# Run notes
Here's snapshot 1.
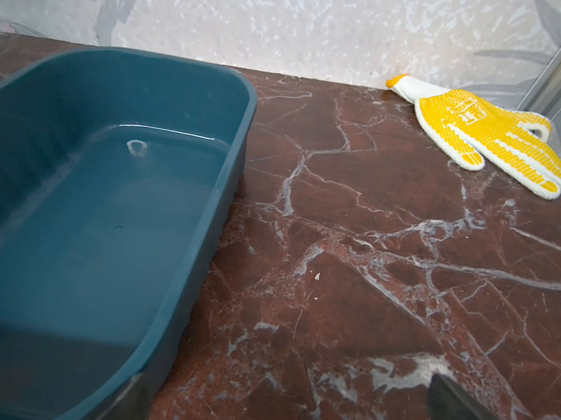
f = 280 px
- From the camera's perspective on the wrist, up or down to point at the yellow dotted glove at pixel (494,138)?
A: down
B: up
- B
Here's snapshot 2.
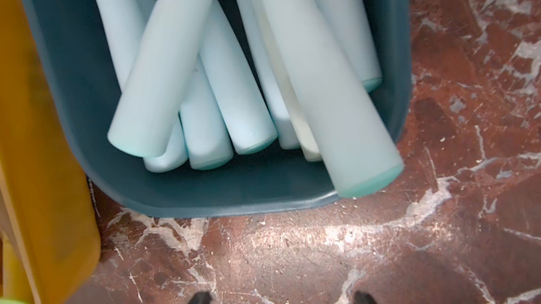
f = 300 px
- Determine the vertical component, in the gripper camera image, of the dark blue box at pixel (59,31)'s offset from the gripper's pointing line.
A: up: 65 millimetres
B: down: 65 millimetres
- A
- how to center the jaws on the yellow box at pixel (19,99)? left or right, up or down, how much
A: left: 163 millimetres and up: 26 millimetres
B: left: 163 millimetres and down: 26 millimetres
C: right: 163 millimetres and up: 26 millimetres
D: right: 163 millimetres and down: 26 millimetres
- A
